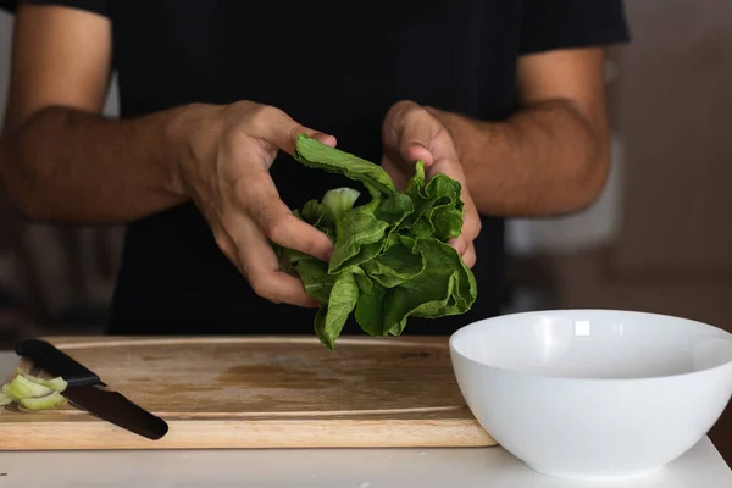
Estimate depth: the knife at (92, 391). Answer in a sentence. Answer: In camera coordinates, the knife at (92, 391) has a depth of 133.4 cm.
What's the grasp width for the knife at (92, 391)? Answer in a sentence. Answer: The knife at (92, 391) is approximately 3.1 cm in width.
